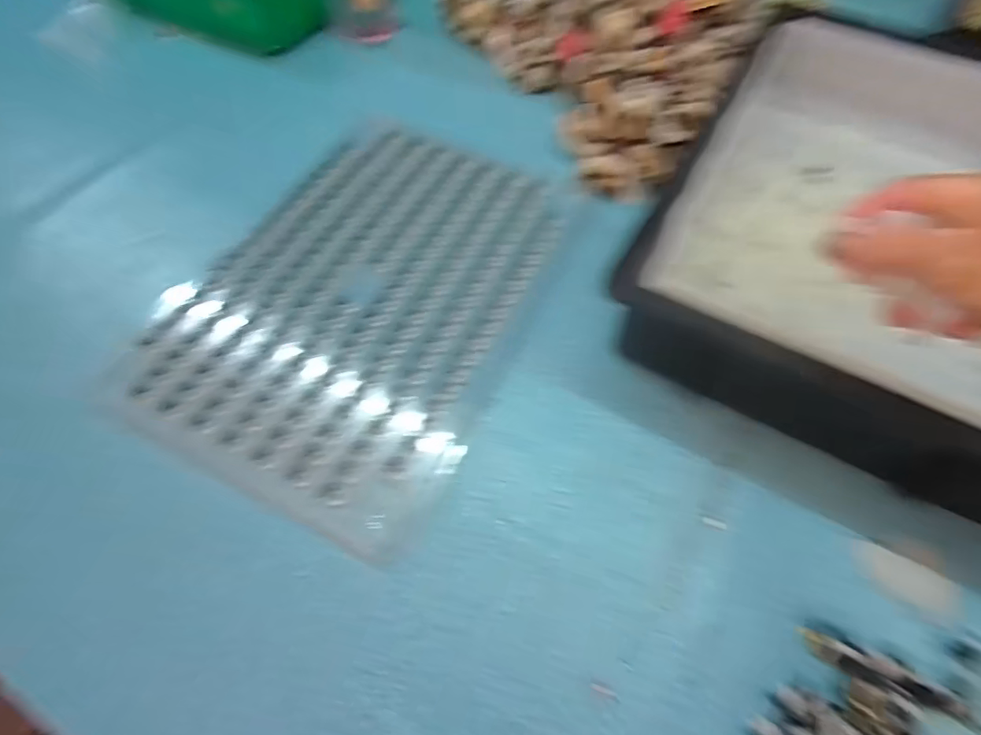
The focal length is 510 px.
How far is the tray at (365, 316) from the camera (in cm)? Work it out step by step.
Edges: (446, 143), (246, 492)
Real size ≈ 33.5 cm
Size in pixels = √((446 - 246)² + (492 - 143)²) = 402 px
Distance from the camera = focal length × real size / size in pixels = 510 × 33.5 / 402 = 42.5 cm
